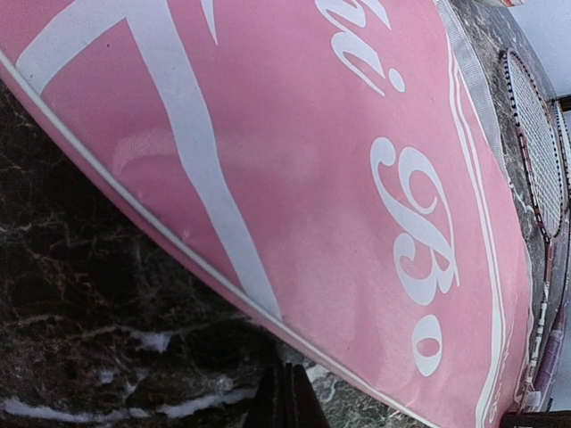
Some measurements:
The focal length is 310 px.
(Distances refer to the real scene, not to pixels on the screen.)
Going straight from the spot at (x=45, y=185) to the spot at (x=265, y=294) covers 72 millimetres.
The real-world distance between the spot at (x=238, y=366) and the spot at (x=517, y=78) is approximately 386 millimetres.
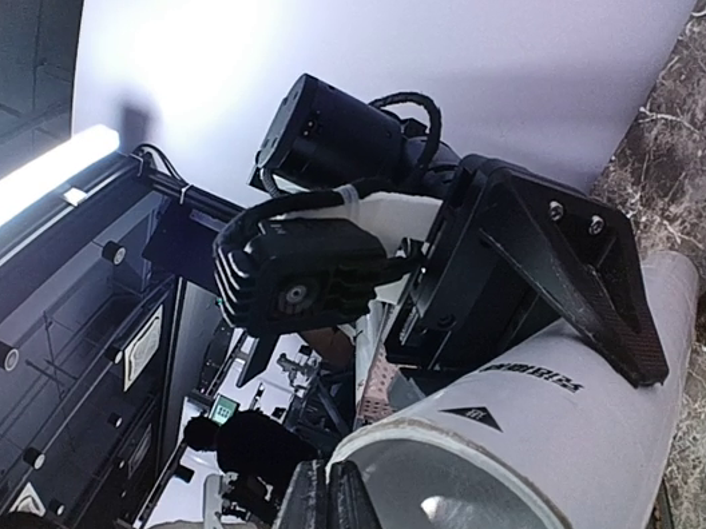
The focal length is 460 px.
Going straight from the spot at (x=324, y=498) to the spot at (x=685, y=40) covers 673 millimetres.
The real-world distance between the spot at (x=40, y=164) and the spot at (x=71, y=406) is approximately 4181 millimetres.
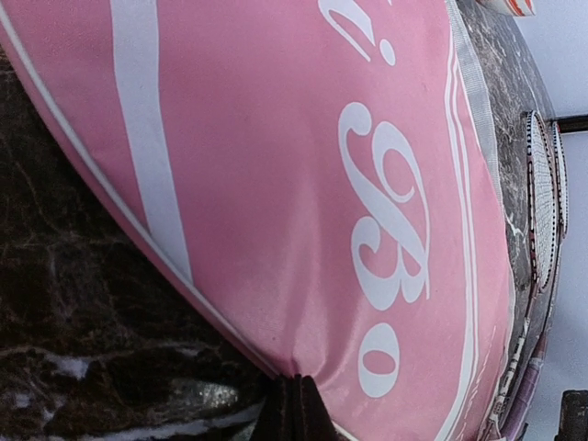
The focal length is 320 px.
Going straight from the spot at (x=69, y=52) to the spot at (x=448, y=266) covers 177 millimetres.
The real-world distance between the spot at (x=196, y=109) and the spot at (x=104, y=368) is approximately 70 millimetres.
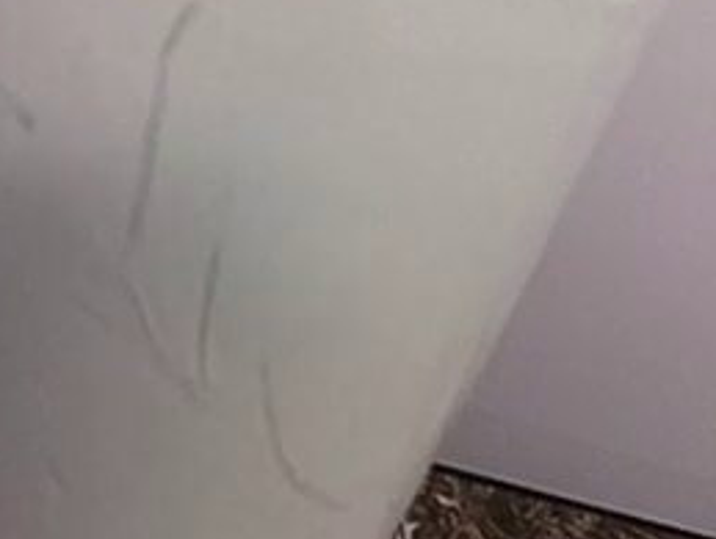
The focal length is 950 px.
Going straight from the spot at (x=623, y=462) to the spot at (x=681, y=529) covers 94 millimetres.
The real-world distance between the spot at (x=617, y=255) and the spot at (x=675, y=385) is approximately 113 millimetres.
